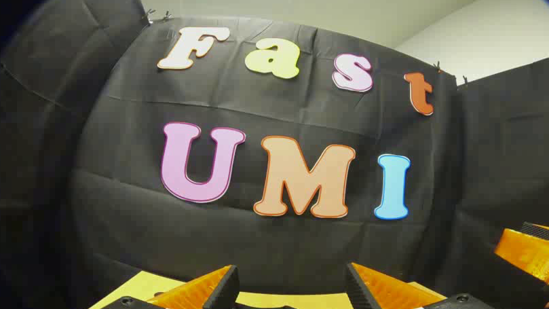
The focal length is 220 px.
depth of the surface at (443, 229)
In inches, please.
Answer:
23.6
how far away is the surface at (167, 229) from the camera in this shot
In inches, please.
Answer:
24.7
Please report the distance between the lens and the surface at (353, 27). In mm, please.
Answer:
1775
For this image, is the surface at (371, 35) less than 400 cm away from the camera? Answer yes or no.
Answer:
yes
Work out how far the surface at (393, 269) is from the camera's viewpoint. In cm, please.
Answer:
64.2
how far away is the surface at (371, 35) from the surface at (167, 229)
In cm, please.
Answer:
251.5
